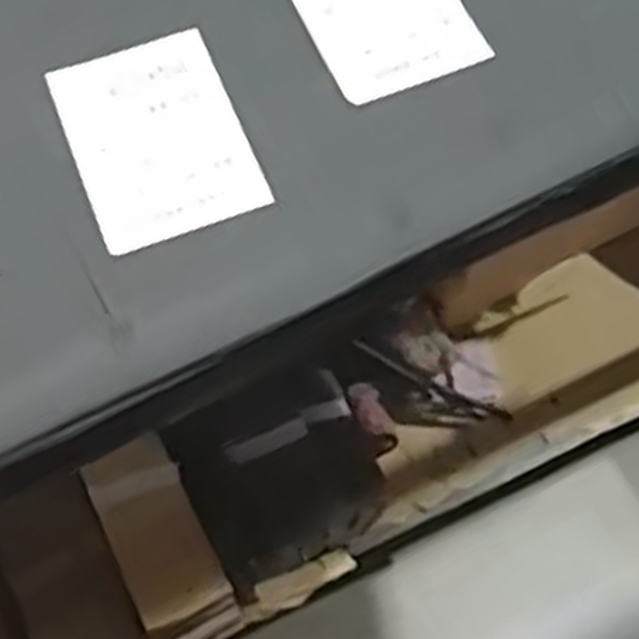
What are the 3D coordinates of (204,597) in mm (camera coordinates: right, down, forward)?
(-92, 222, 885)

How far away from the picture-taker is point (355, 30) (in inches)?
20.73

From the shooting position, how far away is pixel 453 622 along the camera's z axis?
4.230ft

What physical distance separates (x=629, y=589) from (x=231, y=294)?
98.4 cm

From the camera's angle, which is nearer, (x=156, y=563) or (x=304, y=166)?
(x=304, y=166)

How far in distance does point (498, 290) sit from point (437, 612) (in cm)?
38.5

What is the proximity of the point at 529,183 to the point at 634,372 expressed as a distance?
2.662 ft

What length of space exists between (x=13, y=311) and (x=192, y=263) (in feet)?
0.258

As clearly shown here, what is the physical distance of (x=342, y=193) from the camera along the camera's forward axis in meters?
0.490

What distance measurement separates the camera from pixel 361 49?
0.522 metres

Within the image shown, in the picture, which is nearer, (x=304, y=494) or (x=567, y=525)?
(x=304, y=494)

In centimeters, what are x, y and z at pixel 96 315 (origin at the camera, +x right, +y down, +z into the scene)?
(-9.4, -0.2, 46.3)

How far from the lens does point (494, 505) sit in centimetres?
134.5

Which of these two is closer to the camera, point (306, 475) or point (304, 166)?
point (304, 166)

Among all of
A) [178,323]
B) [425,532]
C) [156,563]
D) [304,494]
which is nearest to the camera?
[178,323]

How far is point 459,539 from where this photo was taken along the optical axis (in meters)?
1.327

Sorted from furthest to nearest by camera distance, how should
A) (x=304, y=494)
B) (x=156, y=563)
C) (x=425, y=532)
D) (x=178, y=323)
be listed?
(x=425, y=532)
(x=304, y=494)
(x=156, y=563)
(x=178, y=323)

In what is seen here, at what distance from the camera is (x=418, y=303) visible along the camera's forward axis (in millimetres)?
1154

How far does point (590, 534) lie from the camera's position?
4.371 feet

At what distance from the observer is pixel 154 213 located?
485mm

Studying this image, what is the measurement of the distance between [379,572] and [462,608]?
105 millimetres

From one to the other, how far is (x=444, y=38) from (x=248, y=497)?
56.5 cm

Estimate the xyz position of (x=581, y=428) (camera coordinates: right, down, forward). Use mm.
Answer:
(289, 120, 1217)
